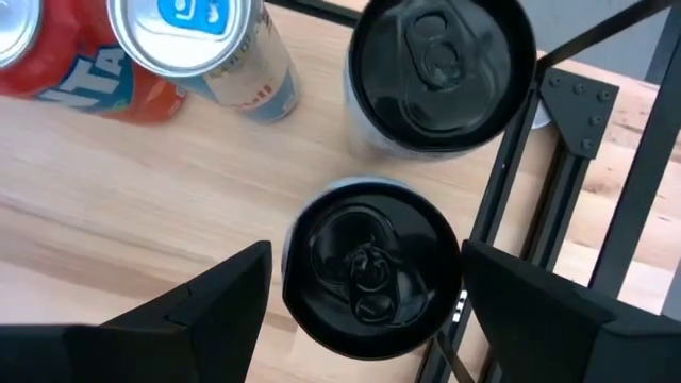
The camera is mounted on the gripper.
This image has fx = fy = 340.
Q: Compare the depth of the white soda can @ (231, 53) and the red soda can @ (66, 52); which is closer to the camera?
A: white soda can
